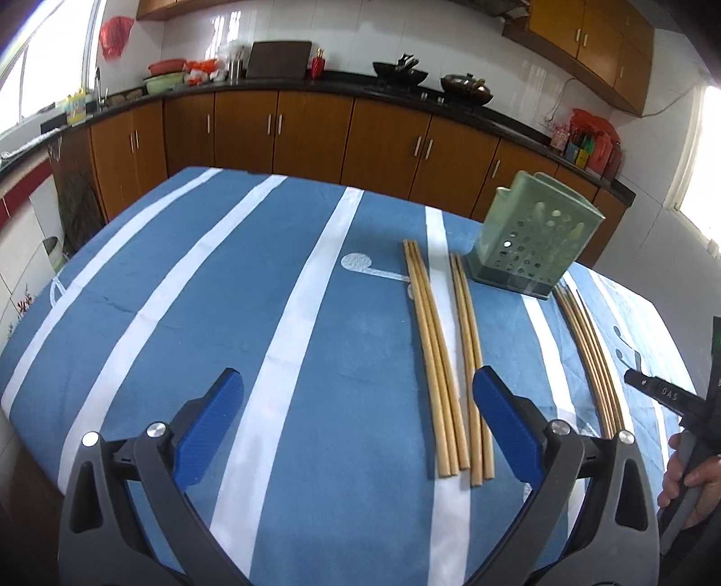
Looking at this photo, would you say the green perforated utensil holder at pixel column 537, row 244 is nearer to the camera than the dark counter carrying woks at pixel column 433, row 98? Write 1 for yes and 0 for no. 1
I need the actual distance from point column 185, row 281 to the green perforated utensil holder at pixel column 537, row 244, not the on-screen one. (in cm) 37.9 cm
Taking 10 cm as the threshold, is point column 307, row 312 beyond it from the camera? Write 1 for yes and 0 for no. 1
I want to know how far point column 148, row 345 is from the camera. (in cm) 17.3 cm
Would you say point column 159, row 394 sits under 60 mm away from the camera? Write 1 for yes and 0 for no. 0
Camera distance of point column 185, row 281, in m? 0.229 m
